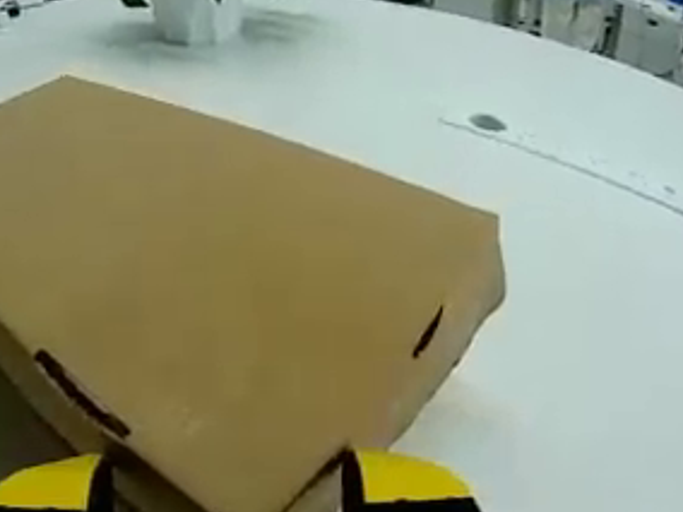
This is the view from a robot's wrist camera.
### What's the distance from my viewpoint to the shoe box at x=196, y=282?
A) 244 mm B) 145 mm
B

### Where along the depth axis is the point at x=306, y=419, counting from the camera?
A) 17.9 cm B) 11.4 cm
B

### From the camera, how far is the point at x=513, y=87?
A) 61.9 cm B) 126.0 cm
A

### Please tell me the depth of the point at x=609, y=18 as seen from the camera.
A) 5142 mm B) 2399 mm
B

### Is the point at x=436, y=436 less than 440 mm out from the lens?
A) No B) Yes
B

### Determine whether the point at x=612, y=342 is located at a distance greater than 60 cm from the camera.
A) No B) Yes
A

